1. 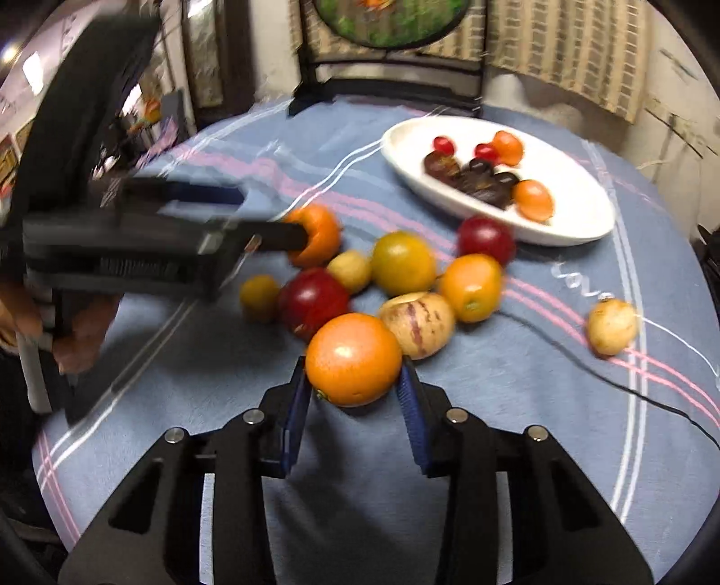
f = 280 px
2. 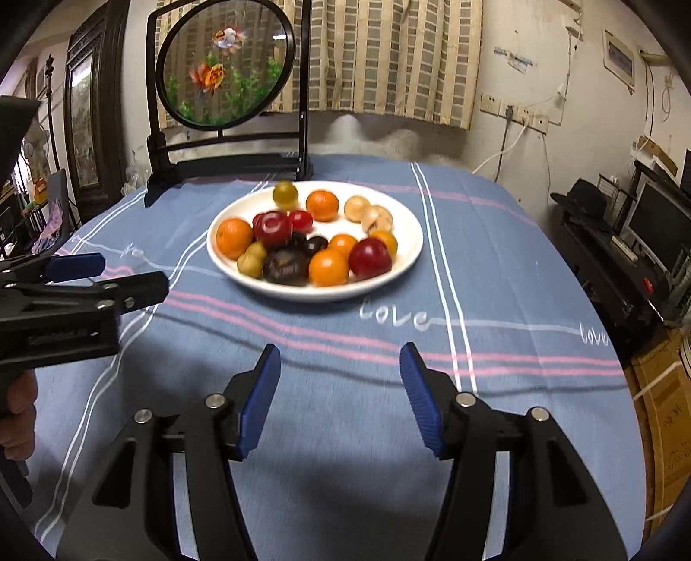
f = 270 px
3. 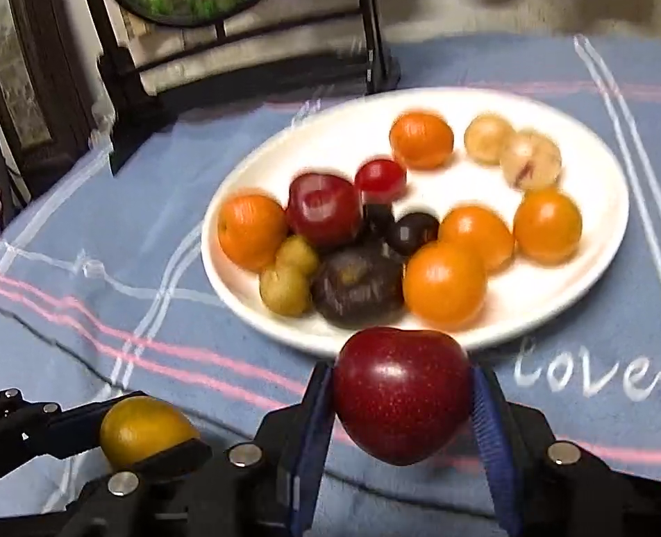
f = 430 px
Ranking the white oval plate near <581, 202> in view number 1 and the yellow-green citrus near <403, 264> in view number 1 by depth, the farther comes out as the white oval plate.
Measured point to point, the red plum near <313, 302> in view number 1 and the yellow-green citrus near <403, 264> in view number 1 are five centimetres apart.
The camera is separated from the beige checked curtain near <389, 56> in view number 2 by sixty-seven centimetres.
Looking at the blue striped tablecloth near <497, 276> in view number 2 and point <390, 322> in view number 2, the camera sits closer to point <390, 322> in view number 2.
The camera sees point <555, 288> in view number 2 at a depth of twenty-six centimetres.
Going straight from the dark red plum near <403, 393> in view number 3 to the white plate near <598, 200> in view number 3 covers seventeen centimetres.
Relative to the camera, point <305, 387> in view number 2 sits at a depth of eighteen centimetres.
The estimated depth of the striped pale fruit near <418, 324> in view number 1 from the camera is twelve centimetres.
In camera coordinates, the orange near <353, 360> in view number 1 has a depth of ten centimetres.
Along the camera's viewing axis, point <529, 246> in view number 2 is thirty-three centimetres out.
